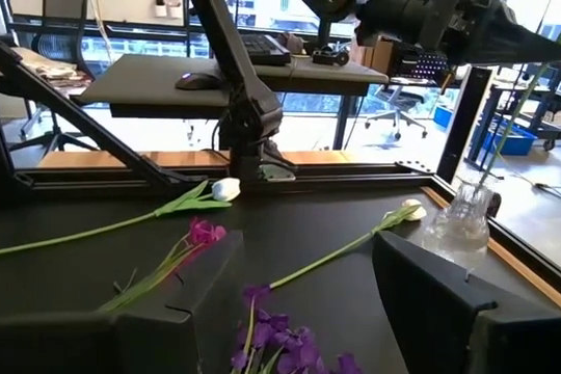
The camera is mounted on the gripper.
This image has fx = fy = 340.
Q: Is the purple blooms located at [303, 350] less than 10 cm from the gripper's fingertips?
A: No.
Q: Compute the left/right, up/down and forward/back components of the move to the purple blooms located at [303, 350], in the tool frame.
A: Right: 0.5 cm; down: 18.9 cm; forward: 13.7 cm.
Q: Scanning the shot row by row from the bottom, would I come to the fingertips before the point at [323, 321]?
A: No.
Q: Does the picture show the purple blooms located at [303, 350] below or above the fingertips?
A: Below.
